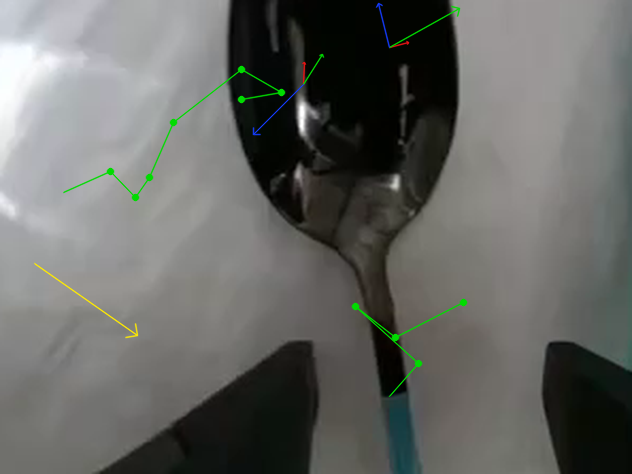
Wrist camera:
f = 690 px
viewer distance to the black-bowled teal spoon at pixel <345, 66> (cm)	10
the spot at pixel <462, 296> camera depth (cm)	12
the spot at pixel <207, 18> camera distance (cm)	11
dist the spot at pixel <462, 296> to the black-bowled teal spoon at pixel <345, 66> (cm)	5
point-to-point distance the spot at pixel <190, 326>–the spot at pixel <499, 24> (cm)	7
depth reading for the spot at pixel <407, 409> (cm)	12
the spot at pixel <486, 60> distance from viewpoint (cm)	12
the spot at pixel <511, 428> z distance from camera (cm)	12
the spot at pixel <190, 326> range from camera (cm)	11
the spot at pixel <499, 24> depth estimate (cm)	12
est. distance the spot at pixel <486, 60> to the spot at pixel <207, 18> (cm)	5
